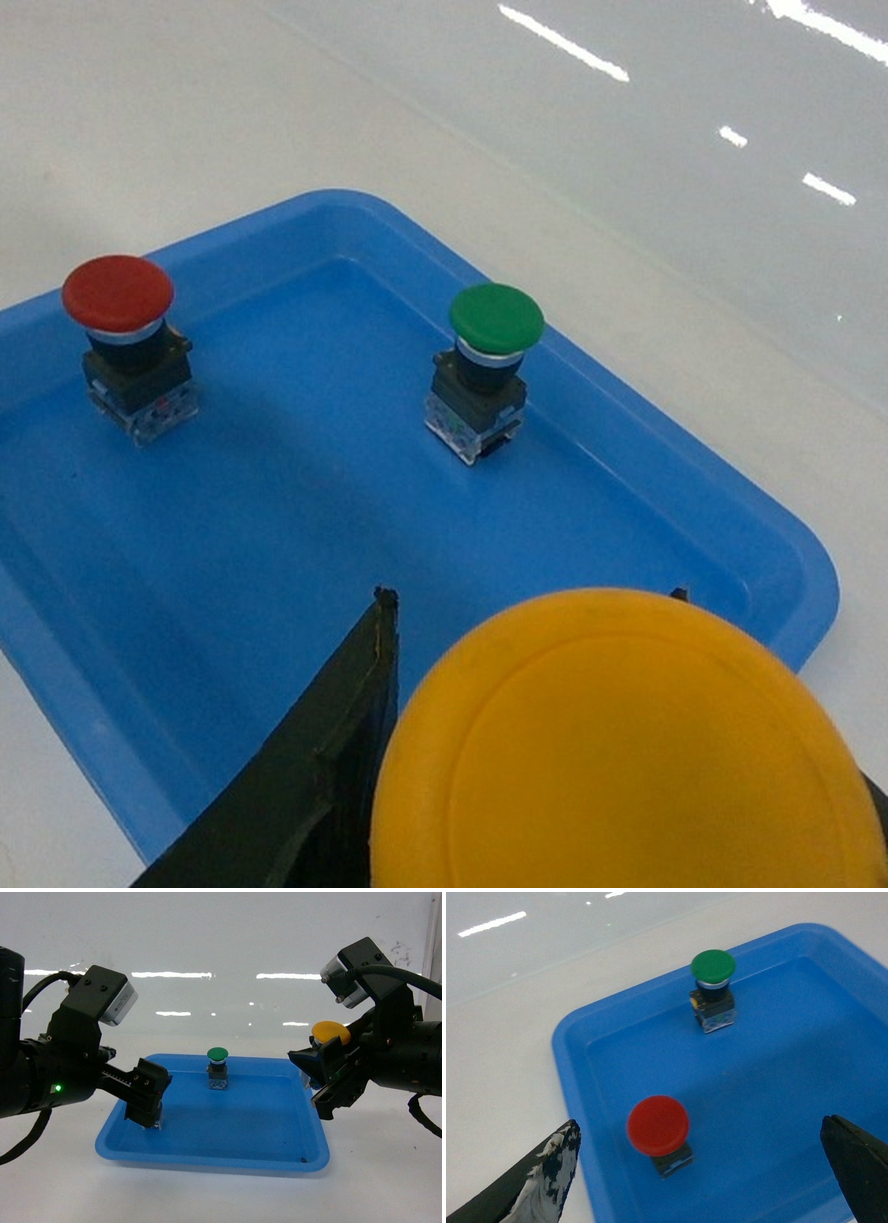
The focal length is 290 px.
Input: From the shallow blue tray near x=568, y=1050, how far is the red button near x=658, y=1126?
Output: roughly 144 millimetres
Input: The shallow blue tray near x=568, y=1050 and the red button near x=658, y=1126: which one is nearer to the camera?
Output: the red button
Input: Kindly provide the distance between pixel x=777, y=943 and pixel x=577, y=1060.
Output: roughly 255 millimetres
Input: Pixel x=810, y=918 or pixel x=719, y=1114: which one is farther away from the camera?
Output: pixel x=810, y=918
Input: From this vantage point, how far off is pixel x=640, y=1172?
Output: roughly 236 millimetres
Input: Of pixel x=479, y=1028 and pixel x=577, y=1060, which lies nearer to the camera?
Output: pixel x=577, y=1060
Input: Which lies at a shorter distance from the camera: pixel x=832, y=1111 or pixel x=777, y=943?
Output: pixel x=832, y=1111
